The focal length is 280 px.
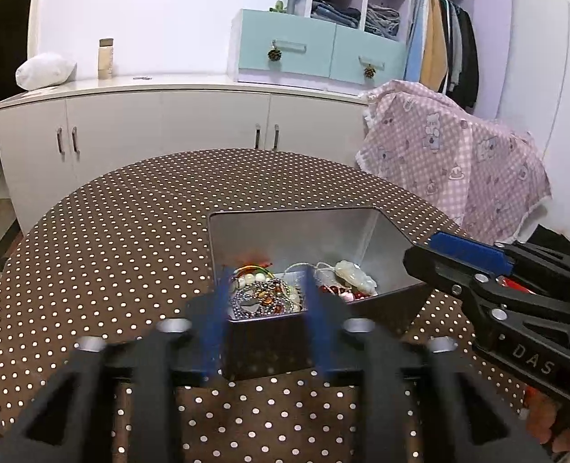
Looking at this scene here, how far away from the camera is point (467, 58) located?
95.9cm

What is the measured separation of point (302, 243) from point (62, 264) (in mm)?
218

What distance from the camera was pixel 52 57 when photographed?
729 mm

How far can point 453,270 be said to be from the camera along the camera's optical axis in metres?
0.12

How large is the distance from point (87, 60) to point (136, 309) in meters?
1.42

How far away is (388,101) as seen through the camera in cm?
95.5

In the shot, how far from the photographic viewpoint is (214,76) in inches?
41.53

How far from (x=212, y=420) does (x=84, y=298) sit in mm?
136

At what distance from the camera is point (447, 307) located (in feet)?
0.75

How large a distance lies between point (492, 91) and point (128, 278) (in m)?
1.62

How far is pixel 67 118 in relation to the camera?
0.69 metres

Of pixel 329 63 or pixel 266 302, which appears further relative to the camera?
pixel 329 63

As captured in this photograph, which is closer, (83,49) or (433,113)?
(433,113)

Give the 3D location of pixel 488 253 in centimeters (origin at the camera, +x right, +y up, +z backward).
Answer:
(12.1, -1.6, -13.4)

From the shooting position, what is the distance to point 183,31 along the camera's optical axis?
0.99m

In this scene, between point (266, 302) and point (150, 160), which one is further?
point (150, 160)

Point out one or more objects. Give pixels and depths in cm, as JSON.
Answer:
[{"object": "round bench", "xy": [120, 240], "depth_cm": 23.8}, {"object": "open metal tin", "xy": [292, 231], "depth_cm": 21.5}, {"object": "pink checked blanket", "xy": [455, 163], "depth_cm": 70.1}]

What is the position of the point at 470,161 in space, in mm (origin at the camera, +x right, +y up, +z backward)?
(549, 188, -676)
